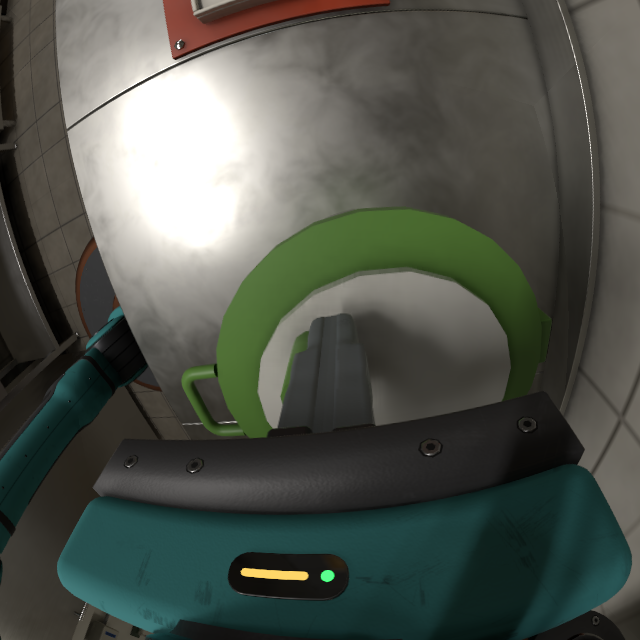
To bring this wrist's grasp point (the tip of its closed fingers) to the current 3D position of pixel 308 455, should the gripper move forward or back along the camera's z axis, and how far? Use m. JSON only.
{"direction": "back", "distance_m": 0.092}

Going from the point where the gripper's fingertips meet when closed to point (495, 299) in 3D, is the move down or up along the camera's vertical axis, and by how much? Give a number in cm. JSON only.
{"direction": "up", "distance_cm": 1.9}

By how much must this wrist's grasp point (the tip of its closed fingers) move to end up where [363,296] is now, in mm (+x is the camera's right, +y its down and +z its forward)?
(16, -19, 13)

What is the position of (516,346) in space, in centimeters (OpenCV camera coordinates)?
(13.3, 1.8, 18.5)

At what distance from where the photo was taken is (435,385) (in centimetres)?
19.0

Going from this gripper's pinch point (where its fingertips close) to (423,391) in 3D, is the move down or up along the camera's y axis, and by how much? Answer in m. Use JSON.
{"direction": "down", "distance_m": 0.039}

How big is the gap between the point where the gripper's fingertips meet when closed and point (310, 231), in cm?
5.5

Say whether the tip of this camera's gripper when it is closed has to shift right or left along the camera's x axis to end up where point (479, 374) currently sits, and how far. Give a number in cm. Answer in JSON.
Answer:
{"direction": "right", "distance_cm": 9.6}

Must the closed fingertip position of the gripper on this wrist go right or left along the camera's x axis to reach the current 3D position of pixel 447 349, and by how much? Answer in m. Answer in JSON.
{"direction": "right", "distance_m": 0.068}

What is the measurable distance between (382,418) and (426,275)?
0.102 metres

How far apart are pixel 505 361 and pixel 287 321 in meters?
0.140

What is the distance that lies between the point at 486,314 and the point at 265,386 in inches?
5.59

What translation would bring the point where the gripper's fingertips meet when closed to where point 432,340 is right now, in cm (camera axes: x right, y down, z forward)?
(5.8, 0.5, 2.3)

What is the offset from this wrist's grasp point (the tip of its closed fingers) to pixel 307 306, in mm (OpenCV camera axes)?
(-14, -14, 17)

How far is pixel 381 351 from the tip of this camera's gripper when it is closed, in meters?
0.041

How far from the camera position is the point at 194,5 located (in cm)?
17.0

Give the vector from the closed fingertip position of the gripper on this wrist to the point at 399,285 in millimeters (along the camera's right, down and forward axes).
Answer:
(34, -24, 9)

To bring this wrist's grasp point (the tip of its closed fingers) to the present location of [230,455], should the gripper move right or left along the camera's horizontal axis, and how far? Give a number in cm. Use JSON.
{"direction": "left", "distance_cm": 2.7}

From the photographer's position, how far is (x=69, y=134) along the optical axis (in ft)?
0.826

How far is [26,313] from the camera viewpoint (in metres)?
1.154
